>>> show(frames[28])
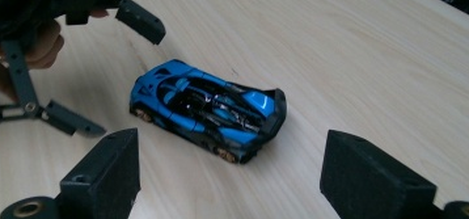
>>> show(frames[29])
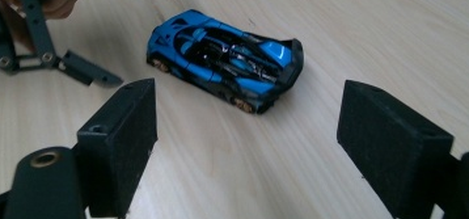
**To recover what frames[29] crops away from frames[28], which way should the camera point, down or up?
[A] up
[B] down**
[A] up

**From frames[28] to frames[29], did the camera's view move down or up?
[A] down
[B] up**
[A] down

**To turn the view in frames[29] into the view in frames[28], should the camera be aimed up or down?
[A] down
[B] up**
[B] up

